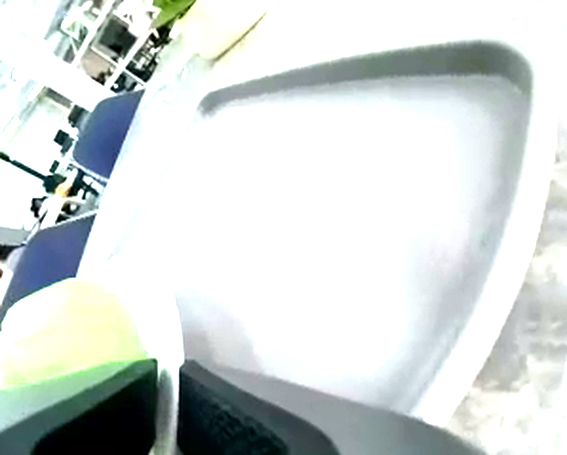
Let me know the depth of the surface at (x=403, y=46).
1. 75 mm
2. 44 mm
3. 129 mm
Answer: 3.
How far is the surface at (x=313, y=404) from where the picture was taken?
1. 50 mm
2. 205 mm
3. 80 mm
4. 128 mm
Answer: 3.
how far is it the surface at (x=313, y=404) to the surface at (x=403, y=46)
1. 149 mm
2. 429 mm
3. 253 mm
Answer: 1.
